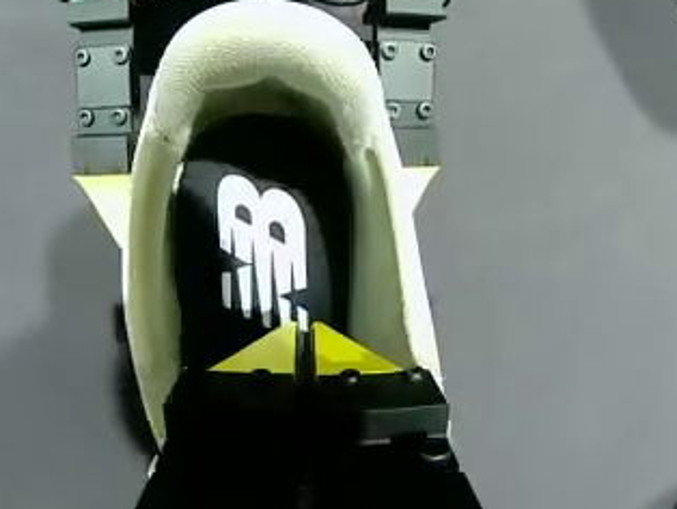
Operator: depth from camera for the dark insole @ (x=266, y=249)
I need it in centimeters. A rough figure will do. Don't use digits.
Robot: fourteen centimetres
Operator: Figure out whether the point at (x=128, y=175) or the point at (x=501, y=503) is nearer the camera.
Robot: the point at (x=128, y=175)
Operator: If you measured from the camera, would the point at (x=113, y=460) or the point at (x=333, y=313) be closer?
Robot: the point at (x=333, y=313)
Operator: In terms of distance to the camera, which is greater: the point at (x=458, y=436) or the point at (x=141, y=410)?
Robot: the point at (x=458, y=436)
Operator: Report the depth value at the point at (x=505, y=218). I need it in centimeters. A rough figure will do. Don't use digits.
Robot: twenty-two centimetres
